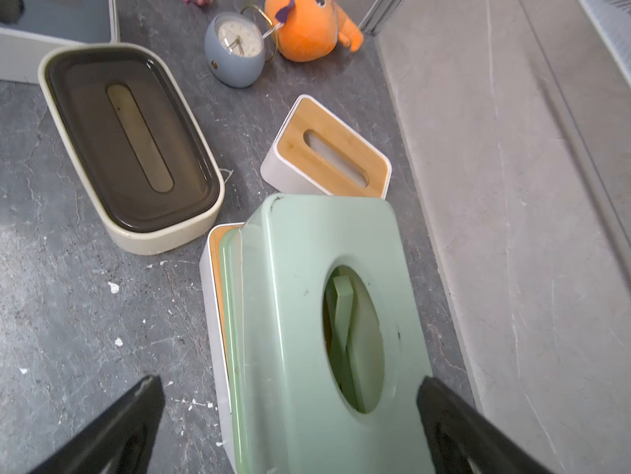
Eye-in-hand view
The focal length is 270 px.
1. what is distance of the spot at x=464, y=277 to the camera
0.51 m
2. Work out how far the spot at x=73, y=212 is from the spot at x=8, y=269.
0.07 m
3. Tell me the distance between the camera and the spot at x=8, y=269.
0.23 m
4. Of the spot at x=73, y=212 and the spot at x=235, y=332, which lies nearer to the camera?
the spot at x=235, y=332
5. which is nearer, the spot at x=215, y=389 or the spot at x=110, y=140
the spot at x=110, y=140
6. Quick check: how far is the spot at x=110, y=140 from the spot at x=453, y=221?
0.54 m
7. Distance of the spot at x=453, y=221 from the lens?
0.53 m
